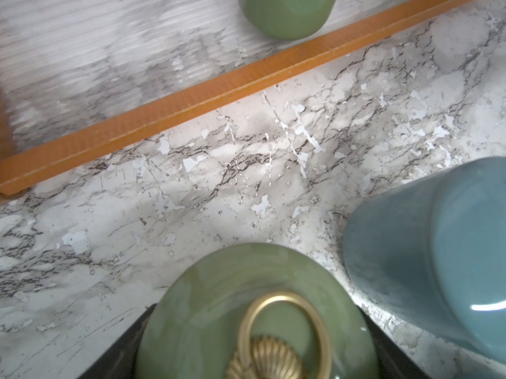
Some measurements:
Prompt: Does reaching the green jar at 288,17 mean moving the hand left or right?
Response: right

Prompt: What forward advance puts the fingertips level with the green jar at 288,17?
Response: ~0.115 m

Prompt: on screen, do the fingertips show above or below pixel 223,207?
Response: below

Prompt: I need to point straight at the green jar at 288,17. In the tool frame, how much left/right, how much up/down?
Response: 0.026 m right, then 0.121 m up

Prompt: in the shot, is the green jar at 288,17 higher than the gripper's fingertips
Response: yes

